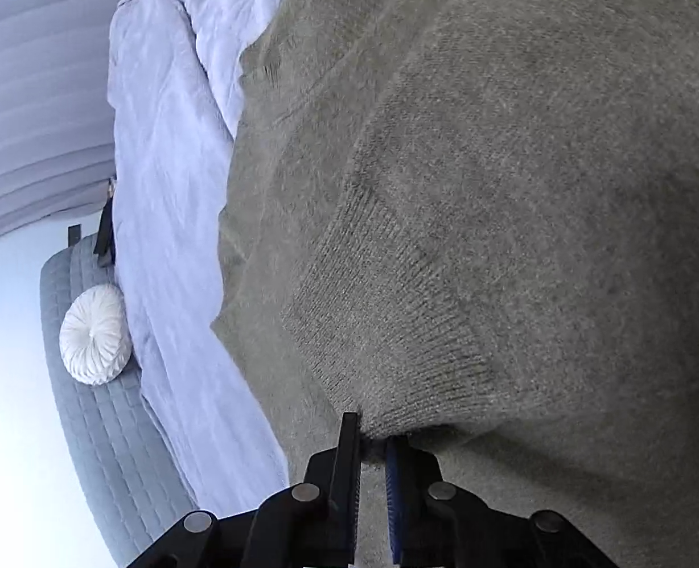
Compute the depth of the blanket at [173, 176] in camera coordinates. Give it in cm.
Maybe 30.2 cm.
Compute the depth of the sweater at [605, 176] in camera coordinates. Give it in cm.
Maybe 5.5 cm.
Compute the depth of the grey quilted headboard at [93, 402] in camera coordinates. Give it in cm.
Maybe 91.8 cm.
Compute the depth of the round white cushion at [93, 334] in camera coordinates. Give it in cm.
Maybe 93.0 cm.
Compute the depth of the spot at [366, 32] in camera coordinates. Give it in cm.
Maybe 9.5 cm.
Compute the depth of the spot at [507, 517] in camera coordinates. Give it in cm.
Maybe 6.0 cm.
